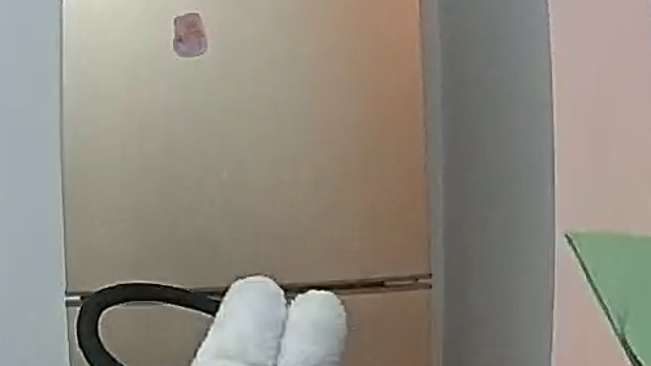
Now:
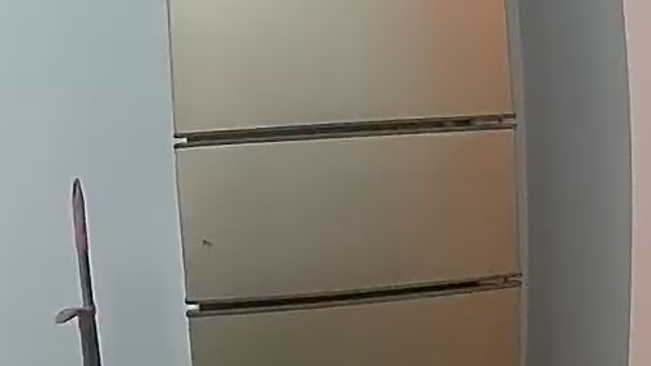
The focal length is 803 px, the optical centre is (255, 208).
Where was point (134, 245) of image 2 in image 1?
out of view
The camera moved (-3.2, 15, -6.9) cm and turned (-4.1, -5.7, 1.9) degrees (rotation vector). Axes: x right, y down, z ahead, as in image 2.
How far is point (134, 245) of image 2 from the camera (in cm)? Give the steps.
In image 1: out of view, so can't triangulate
Depth ~ 169.1 cm
